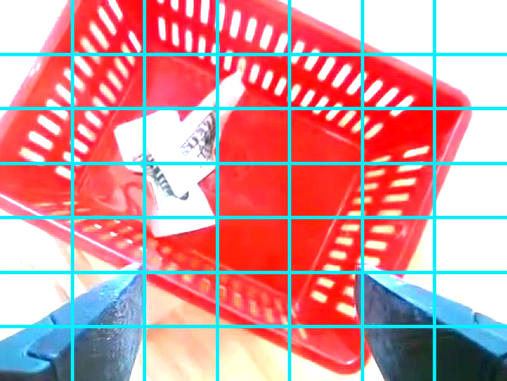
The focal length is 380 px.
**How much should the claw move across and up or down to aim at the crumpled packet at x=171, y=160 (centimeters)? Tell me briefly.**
3.2 cm to the left and 1.7 cm up, roughly.

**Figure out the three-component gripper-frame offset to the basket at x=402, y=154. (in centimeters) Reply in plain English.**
Approximately 6.9 cm to the right, 2.3 cm up and 6.7 cm forward.

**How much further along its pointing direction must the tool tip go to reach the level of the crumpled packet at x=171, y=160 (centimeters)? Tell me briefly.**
Estimated 8.1 cm.

